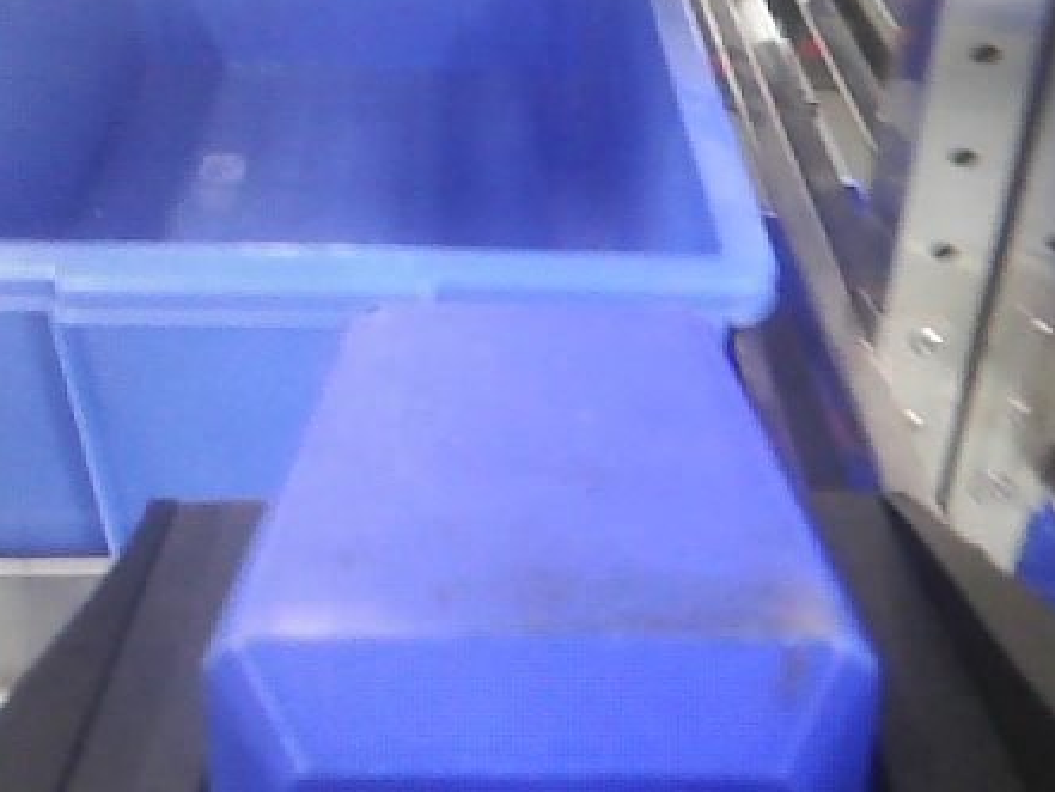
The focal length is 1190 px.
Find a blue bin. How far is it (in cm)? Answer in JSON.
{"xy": [537, 628], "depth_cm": 6.7}
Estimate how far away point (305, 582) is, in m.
0.071
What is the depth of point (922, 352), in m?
0.594
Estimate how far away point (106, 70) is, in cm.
74.1
